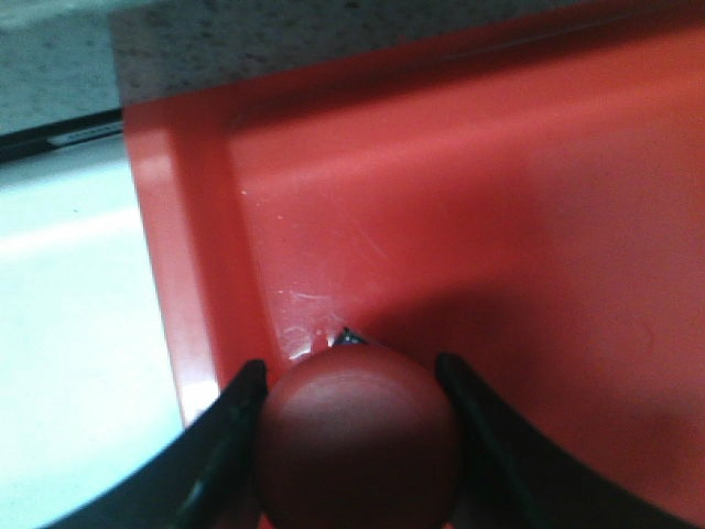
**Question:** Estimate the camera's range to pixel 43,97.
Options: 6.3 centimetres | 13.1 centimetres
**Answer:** 13.1 centimetres

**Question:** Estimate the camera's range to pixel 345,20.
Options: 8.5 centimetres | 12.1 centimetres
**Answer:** 12.1 centimetres

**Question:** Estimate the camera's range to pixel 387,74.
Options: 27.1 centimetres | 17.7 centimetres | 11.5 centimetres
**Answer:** 17.7 centimetres

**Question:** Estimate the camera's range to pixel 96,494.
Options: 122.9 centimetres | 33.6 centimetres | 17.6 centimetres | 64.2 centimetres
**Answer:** 17.6 centimetres

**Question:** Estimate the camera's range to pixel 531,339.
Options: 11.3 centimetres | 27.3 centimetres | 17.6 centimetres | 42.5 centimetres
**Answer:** 17.6 centimetres

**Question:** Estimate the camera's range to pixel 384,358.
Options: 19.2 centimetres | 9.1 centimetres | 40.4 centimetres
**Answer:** 9.1 centimetres

